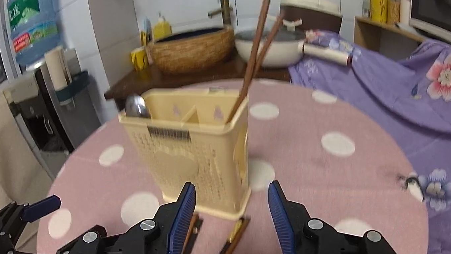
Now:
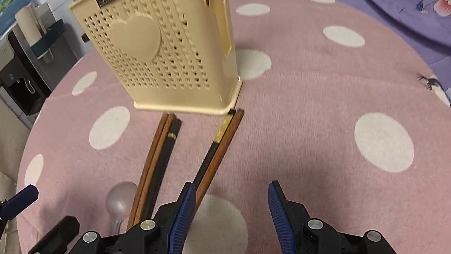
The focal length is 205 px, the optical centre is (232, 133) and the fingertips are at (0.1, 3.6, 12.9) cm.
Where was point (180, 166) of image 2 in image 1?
out of view
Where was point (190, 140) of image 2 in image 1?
[210, 236]
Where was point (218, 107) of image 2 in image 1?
[232, 213]
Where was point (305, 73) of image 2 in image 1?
[300, 186]
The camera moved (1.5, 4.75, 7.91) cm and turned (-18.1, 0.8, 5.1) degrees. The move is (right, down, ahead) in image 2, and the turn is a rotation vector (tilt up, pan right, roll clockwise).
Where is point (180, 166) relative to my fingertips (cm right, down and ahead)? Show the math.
Same point in image 1: out of view, so can't triangulate
Depth ≈ 18.0 cm
Right of the camera ≈ -4.7 cm
Down from the camera ≈ 3.0 cm
From the fingertips = (right, down, depth) − fingertips = (-4.7, 3.0, 18.0) − (0.1, 3.6, 12.9) = (-4.8, -0.6, 5.1) cm
Is that point where the fingertips would close? no
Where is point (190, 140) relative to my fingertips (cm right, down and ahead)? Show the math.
Same point in image 1: (210, 236)
Lens distortion: too large to triangulate
Depth ≈ 19.5 cm
Right of the camera = (x − centre x) × depth / focal length = (190 − 232) × 19.5 / 205 = -4.0 cm
Down from the camera = (y − centre y) × depth / focal length = (140 − 133) × 19.5 / 205 = 0.7 cm
From the fingertips = (right, down, depth) − fingertips = (-4.0, 0.7, 19.5) − (0.1, 3.6, 12.9) = (-4.1, -2.9, 6.6) cm
Is that point where the fingertips would close? no
